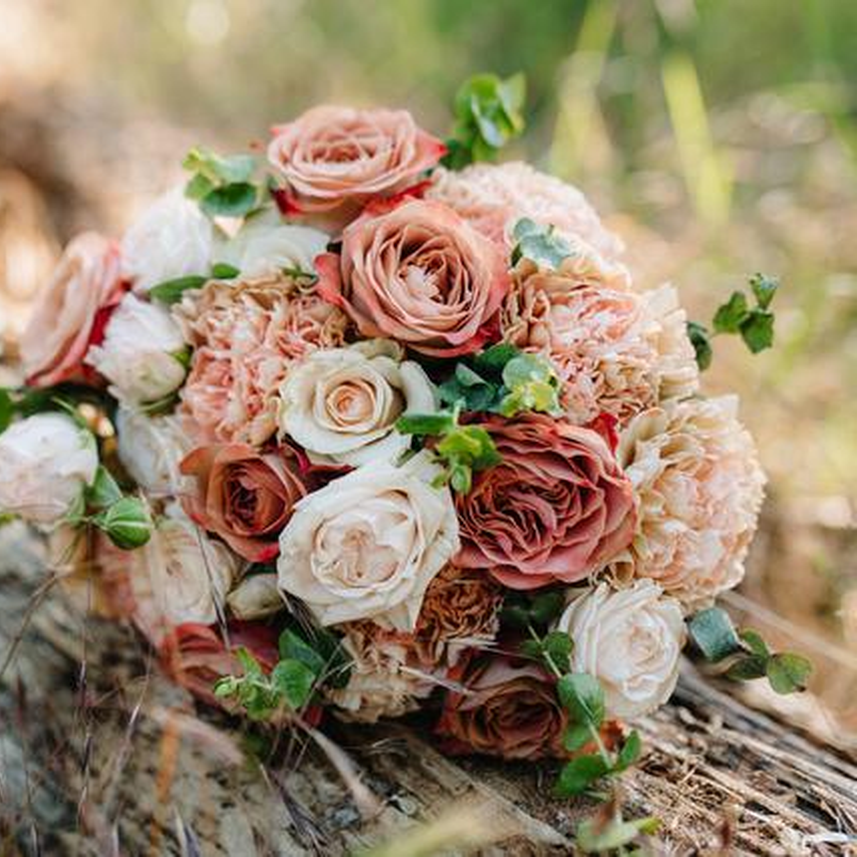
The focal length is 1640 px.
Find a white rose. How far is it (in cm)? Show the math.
Location: (370, 544)
Endpoints: (296, 597), (446, 490)
Apparent size = √((446 − 296)² + (597 − 490)²) = 184 px
Real size ≈ 6.2 cm
Distance from the camera = focal length × real size ÷ apparent size = 1640 × 6.2 ÷ 184 = 55.3 cm
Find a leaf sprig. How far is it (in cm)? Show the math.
Location: (747, 653)
Endpoints: (689, 621), (805, 685)
Apparent size = √((805 − 689)² + (685 − 621)²) = 132 px
Real size ≈ 4.7 cm
Distance from the camera = focal length × real size ÷ apparent size = 1640 × 4.7 ÷ 132 = 58.4 cm
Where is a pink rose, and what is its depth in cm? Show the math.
Location: (418, 277)
Endpoints: (322, 255), (498, 306)
Apparent size = √((498 − 322)² + (306 − 255)²) = 183 px
Real size ≈ 6.4 cm
Distance from the camera = focal length × real size ÷ apparent size = 1640 × 6.4 ÷ 183 = 57.4 cm
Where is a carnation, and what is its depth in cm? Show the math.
Location: (691, 498)
Endpoints: (687, 609), (695, 400)
Apparent size = √((695 − 687)² + (609 − 400)²) = 209 px
Real size ≈ 7.4 cm
Distance from the camera = focal length × real size ÷ apparent size = 1640 × 7.4 ÷ 209 = 58.1 cm
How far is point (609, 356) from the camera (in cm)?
57.6
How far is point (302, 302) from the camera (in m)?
0.603
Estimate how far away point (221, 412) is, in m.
0.599
